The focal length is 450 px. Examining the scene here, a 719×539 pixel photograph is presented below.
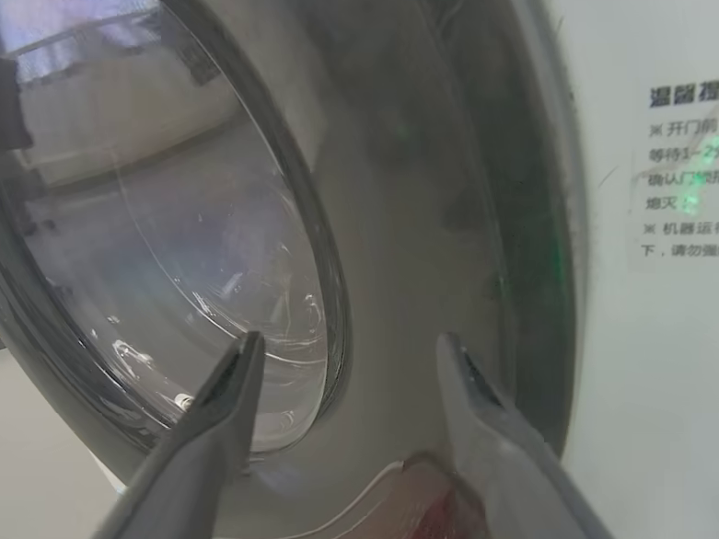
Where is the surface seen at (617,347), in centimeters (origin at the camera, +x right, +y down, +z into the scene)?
(8.0, 2.4, 14.2)

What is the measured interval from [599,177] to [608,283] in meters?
0.03

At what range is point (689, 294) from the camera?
125 mm

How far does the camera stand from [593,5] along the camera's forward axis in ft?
0.36

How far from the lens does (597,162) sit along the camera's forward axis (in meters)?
0.12

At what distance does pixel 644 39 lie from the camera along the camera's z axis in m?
0.11

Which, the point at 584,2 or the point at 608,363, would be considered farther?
the point at 608,363

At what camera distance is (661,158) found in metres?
0.12

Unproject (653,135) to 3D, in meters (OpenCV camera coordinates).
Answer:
(0.074, -0.034, 0.114)

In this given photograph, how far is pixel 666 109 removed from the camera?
0.11 meters

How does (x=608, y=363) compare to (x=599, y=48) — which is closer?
(x=599, y=48)

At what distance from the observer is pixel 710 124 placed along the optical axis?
0.353ft

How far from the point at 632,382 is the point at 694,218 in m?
0.06

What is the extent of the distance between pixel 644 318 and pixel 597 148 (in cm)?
5.3

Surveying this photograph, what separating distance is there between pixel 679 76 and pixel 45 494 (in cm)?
94.2

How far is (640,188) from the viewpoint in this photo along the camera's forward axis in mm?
120

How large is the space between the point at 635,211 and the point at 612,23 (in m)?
0.05

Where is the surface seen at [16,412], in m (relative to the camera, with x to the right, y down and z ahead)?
(-0.760, 0.318, 0.931)

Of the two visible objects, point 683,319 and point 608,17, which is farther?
point 683,319

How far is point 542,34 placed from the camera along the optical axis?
0.372 feet

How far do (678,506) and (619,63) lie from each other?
0.15 meters
